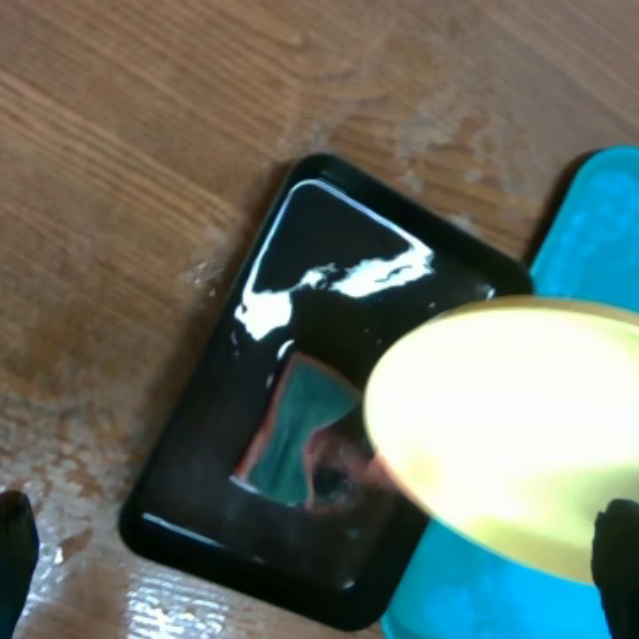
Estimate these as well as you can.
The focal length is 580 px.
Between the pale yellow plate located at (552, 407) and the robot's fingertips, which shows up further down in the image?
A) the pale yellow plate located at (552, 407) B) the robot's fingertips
B
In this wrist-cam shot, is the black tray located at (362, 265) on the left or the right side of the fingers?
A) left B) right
B
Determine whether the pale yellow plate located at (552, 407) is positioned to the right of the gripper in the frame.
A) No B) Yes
B
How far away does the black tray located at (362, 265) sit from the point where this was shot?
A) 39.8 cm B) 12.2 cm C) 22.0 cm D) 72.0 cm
A
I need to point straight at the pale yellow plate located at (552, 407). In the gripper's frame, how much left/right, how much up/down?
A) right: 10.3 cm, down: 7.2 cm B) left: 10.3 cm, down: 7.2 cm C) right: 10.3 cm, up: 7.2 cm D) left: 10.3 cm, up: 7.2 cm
A
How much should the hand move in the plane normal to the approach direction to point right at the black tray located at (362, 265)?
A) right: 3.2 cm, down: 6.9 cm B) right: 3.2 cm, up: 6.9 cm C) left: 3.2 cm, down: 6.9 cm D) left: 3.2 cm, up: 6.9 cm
A
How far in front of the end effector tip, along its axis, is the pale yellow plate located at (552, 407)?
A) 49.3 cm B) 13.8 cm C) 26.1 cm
B
